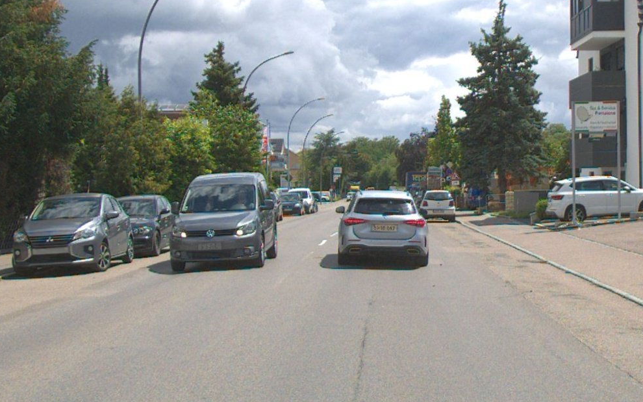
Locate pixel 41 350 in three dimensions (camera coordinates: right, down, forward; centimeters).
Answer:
(-266, 136, 1029)

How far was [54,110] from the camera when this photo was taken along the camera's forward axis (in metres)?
26.2

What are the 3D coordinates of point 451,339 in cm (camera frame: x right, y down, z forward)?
(135, 137, 1082)

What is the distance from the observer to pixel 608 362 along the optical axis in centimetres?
920

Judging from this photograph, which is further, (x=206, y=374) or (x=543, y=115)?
(x=543, y=115)

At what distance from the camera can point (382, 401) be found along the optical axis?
25.0 feet

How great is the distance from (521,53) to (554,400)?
57.9 meters

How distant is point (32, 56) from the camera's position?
83.0 ft

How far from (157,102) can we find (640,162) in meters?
20.3

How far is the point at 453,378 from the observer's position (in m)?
8.63

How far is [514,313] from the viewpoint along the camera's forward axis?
1285cm

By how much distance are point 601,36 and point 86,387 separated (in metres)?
41.3

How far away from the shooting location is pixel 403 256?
19972 mm

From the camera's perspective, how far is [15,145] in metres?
26.1

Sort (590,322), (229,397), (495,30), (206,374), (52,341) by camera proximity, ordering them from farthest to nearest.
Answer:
(495,30) > (590,322) > (52,341) > (206,374) > (229,397)

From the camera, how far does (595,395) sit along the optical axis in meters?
7.80

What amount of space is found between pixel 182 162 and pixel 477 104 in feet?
73.9

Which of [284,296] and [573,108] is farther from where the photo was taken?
[573,108]

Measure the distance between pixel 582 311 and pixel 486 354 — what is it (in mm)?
3539

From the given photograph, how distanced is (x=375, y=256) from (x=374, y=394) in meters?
12.5

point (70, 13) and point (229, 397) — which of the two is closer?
point (229, 397)

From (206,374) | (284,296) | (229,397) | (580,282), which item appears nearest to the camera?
(229,397)

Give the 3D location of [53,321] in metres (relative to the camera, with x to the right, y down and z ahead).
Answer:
(-3.20, 1.37, 12.91)
